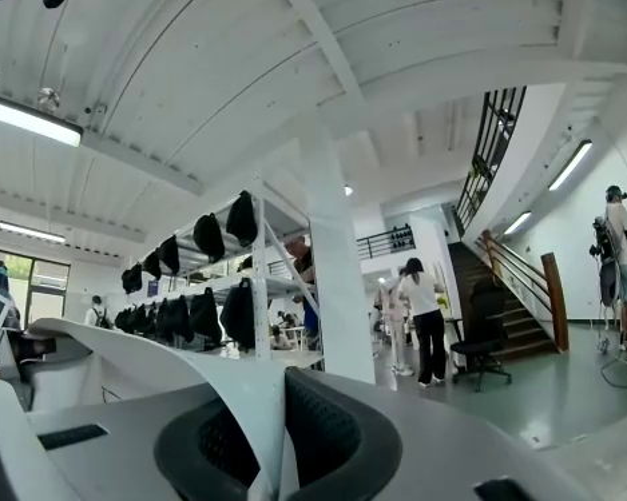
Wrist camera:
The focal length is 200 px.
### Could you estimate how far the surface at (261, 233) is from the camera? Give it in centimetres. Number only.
81.8

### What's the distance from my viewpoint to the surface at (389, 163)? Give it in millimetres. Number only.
6354

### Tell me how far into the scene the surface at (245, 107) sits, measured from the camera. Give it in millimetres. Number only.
1419

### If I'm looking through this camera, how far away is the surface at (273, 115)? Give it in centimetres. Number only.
154.1

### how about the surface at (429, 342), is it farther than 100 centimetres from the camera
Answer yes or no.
Yes

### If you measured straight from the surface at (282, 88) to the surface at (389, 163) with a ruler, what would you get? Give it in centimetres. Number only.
594.7

